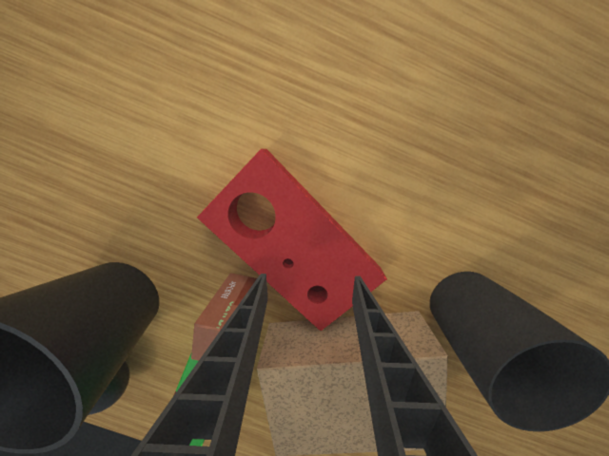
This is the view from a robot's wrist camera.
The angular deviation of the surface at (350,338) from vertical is 0°.
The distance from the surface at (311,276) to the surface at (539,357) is 138mm.
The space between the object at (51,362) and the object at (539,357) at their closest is 187mm.
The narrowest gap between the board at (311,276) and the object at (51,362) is 68mm.
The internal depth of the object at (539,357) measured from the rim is 70mm.
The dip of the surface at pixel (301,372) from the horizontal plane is 1°.
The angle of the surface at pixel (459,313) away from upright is 3°.
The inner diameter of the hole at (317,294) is 14mm.
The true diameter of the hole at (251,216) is 29mm.
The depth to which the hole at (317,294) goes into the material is 16mm.
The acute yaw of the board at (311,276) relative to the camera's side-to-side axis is 46°.
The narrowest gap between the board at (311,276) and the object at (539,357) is 41mm.
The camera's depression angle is 74°.
